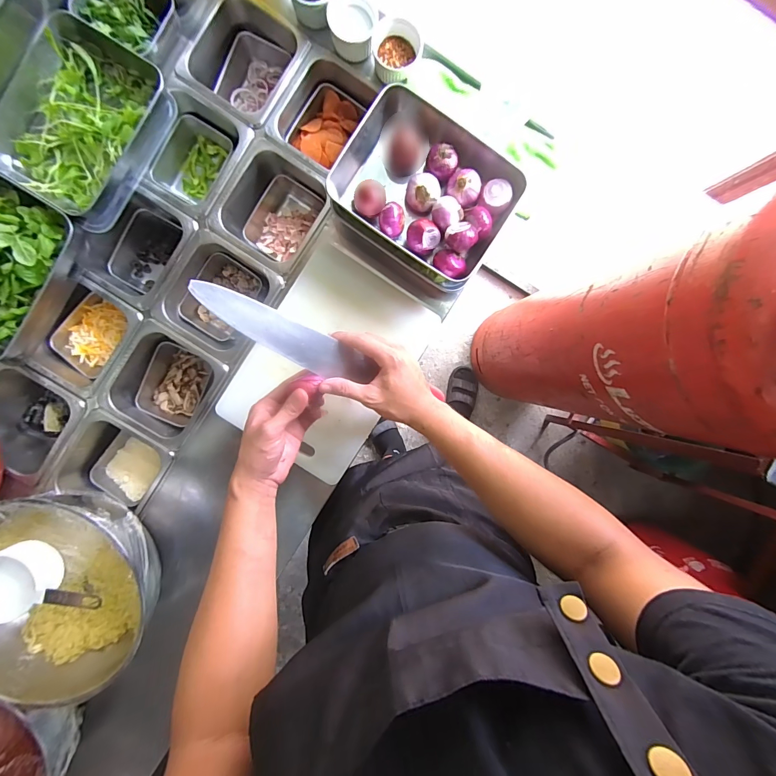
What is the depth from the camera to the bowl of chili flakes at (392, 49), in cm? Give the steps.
Edges: (397, 18), (397, 83)
True size across the view ≈ 10.6 cm
Size in pixels = 83 - 18 = 65 px
Focal length ≈ 350 px
Depth = focal length * true size / size in pixels = 350 * 10.6 / 65 = 57.1 cm
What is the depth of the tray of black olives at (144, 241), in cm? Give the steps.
Edges: (156, 195), (100, 288)
True size across the view ≈ 19.4 cm
Size in pixels = sqrt((156 - 100)^2 + (288 - 195)^2) = 109 px
Depth = focal length * true size / size in pixels = 350 * 19.4 / 109 = 62.3 cm
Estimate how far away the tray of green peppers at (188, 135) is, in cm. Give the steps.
Edges: (221, 109), (165, 201)
True size across the view ≈ 19.0 cm
Size in pixels = sqrt((221 - 165)^2 + (201 - 109)^2) = 108 px
Depth = focal length * true size / size in pixels = 350 * 19.0 / 108 = 61.6 cm
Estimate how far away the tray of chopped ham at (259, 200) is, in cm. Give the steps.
Edges: (296, 164), (240, 249)
True size across the view ≈ 18.2 cm
Size in pixels = sqrt((296 - 240)^2 + (249 - 164)^2) = 102 px
Depth = focal length * true size / size in pixels = 350 * 18.2 / 102 = 62.5 cm
